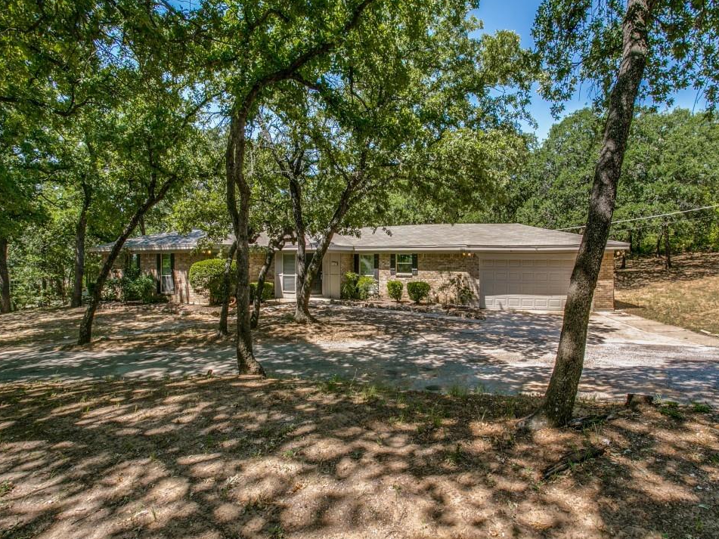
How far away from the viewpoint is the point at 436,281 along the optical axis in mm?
17368

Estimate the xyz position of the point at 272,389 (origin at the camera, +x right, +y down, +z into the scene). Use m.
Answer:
(-1.12, 1.56, 5.08)

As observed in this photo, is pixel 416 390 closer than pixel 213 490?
No

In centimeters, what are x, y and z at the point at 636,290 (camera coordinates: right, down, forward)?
(1413, 108, 1969)

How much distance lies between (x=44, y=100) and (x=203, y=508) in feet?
28.5

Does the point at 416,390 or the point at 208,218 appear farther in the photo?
the point at 208,218

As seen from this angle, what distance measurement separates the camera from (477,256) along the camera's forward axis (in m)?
16.5

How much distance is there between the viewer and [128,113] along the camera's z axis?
8.34 m

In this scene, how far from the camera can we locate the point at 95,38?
536 cm

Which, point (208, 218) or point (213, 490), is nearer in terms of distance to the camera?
point (213, 490)

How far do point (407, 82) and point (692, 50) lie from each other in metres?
4.35

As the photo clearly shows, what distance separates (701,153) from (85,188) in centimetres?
3002

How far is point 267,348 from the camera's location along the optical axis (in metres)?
9.25

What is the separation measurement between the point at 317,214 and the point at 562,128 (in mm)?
24371

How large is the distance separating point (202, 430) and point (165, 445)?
1.16 ft

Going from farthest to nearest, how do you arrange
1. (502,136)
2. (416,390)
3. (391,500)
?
(502,136), (416,390), (391,500)

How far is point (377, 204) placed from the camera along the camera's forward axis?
12.2 metres

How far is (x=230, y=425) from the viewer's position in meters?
3.89

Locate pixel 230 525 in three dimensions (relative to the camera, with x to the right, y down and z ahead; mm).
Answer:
(-820, 1641, 2511)

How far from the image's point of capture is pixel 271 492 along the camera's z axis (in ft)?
9.31

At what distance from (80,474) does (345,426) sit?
2199 millimetres

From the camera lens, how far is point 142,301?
18401 mm

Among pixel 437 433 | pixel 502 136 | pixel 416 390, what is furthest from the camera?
pixel 502 136
